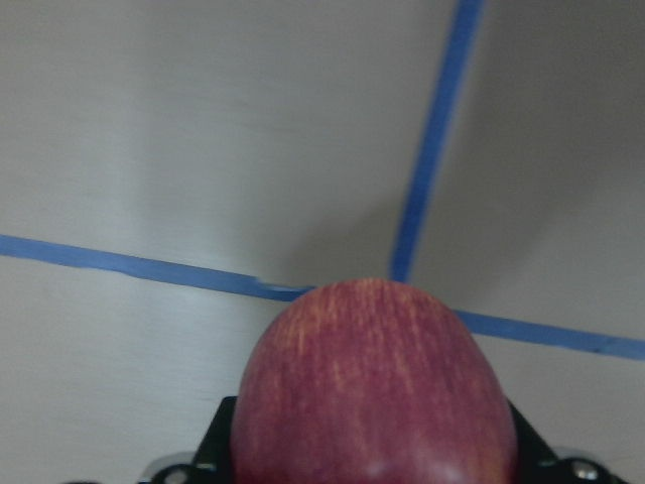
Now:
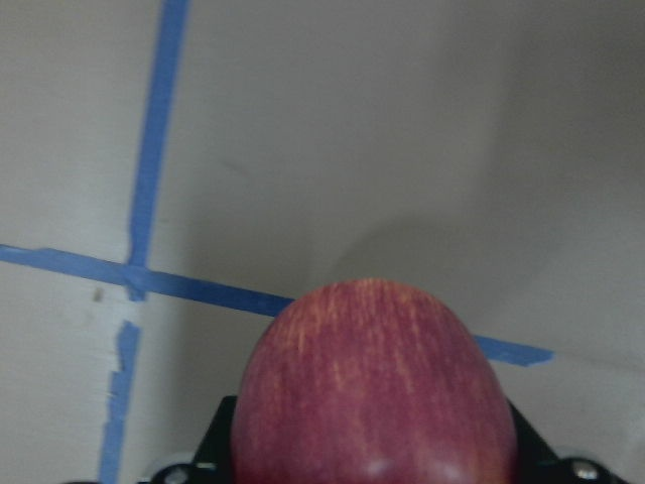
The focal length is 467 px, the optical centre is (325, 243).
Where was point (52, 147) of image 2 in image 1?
[307, 194]
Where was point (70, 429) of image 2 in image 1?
hidden
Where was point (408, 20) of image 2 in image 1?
out of view
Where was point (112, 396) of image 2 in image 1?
hidden
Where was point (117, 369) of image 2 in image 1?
hidden
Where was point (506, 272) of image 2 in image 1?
out of view
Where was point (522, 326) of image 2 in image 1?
out of view
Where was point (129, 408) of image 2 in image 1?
hidden
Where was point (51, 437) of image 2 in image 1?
hidden
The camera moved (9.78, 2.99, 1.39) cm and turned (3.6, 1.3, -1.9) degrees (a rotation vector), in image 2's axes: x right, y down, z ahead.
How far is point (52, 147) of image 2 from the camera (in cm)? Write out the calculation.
Same point in image 1: (307, 194)
Lens distortion: small
With the camera's turn undone = (307, 194) rotated by (-3.6, -1.3, 1.9) degrees = (298, 223)
Shift in x = 298 - 52 = 246 px
Pixels from centre = 298 - 325 = -27 px
Depth = (focal length × move right - pixels from centre × move ahead) / shift = (467 × 9.78 - (-27) × 1.39) / 246 = (4567.26 - (-37.53)) / 246 = 4604.79 / 246 = 18.7 cm
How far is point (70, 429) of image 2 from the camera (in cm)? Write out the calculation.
Same point in image 1: hidden, so can't triangulate
Estimated depth ≈ 21.8 cm
